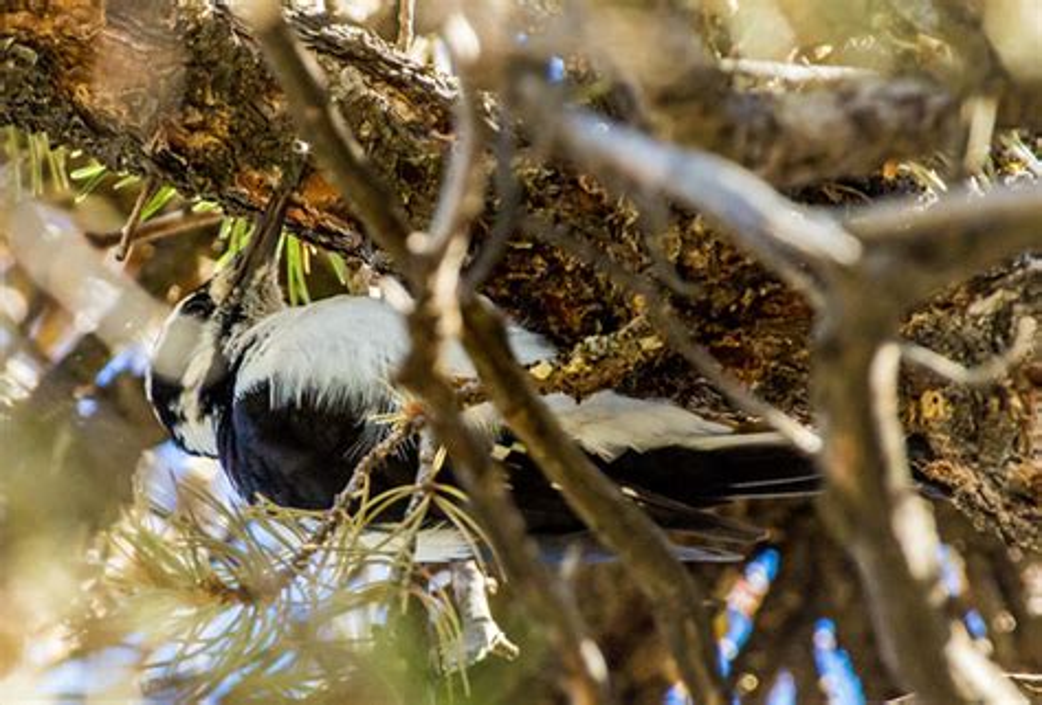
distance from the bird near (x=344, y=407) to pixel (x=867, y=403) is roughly 37cm
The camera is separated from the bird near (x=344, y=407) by 72cm.
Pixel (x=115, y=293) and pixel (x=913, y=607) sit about 52cm from each other.
